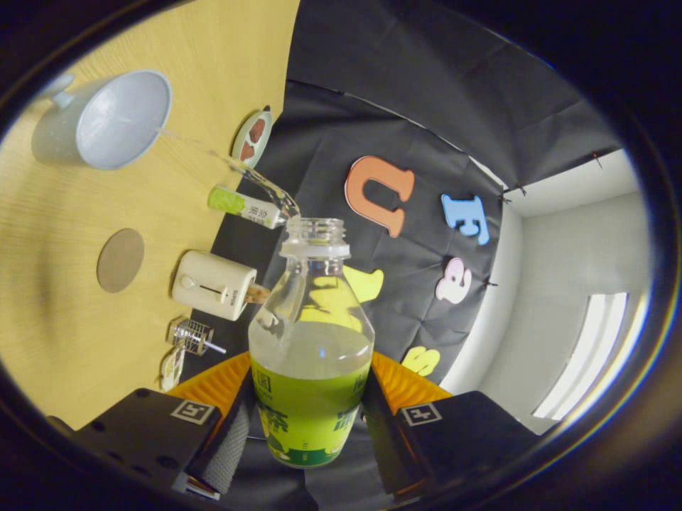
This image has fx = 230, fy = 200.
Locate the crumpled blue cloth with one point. There isn't a crumpled blue cloth in this view.
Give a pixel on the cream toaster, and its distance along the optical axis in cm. 214,285, 43.7 centimeters
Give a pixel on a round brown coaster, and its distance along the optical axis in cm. 121,260, 23.4 centimeters
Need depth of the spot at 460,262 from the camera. Somewhere near 107.2 centimeters.
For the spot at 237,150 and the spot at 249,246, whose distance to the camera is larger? The spot at 249,246 is the more distant one.
